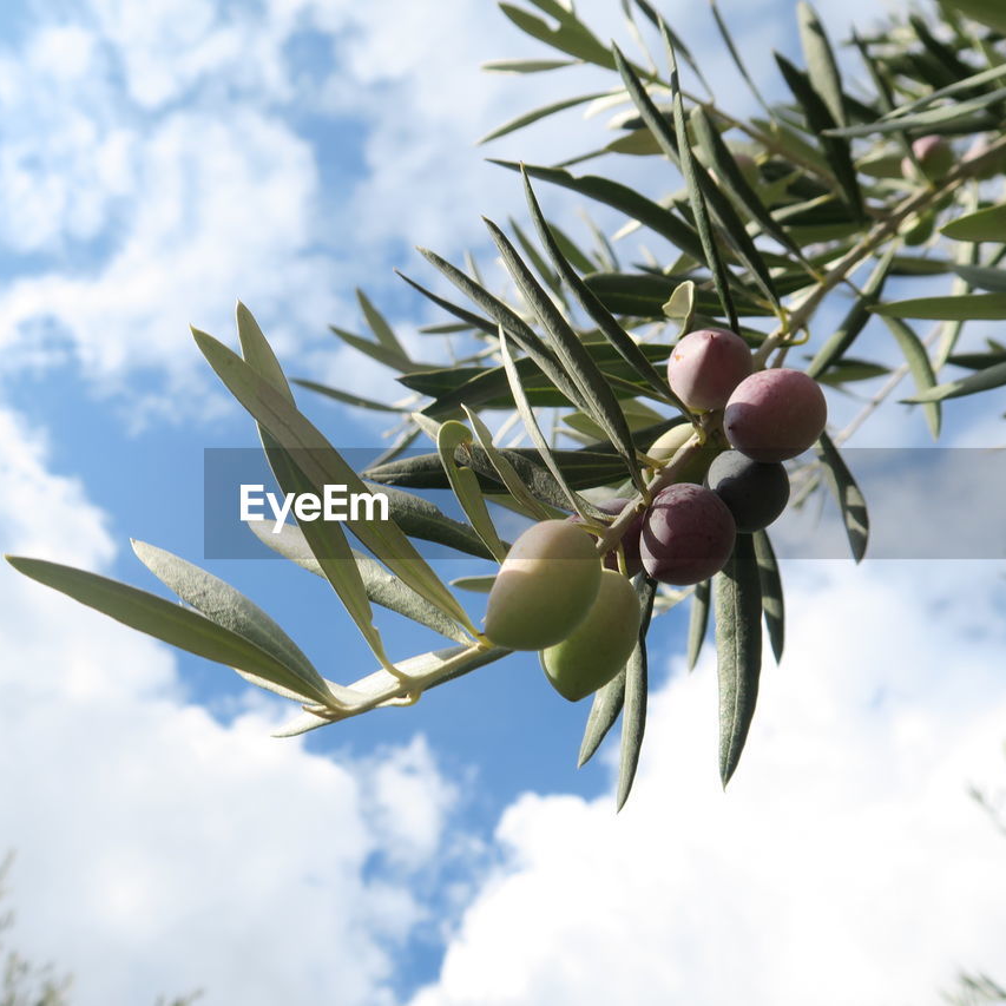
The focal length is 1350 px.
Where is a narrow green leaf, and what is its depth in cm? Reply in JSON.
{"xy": [170, 625], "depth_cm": 20.6}
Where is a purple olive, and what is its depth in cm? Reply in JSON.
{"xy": [775, 414], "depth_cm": 22.7}
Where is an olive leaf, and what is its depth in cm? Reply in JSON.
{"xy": [737, 652], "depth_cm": 26.0}
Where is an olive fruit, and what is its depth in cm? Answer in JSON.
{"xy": [596, 640], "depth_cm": 20.6}
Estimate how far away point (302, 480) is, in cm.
21.9
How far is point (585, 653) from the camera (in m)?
0.207
